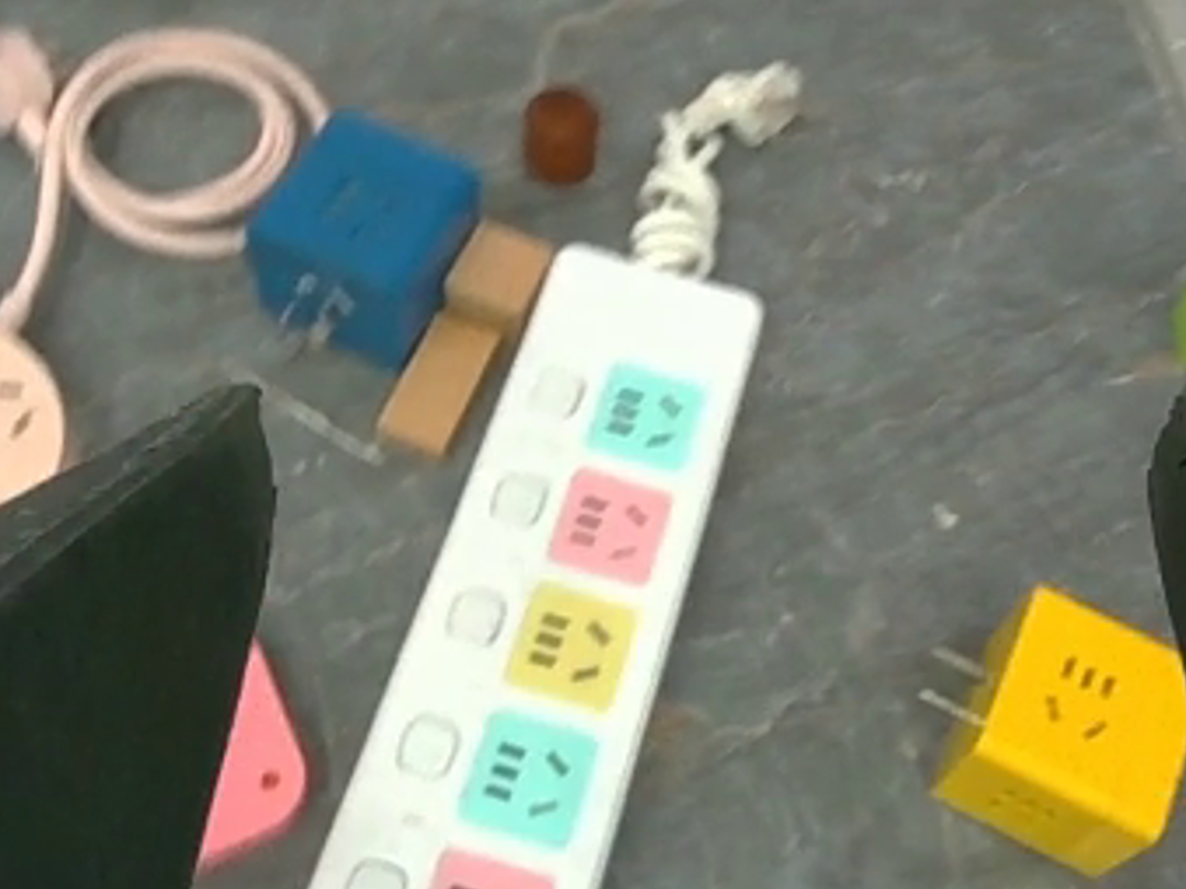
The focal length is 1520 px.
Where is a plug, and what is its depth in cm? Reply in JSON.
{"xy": [1079, 726], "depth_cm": 44.7}
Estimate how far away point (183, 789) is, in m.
0.12
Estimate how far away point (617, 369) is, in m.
0.52
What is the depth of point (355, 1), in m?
0.64
